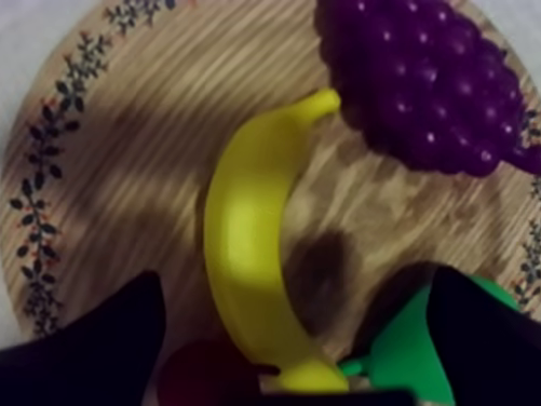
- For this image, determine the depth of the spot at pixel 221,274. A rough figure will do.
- Depth: 0.18 meters.
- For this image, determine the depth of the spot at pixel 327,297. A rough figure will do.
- Depth: 0.22 meters.
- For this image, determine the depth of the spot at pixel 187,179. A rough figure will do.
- Depth: 0.21 meters.
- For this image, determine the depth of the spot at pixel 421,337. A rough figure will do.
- Depth: 0.18 meters.
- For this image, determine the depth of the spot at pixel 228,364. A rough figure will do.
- Depth: 0.18 meters.
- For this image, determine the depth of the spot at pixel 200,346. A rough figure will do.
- Depth: 0.20 meters.
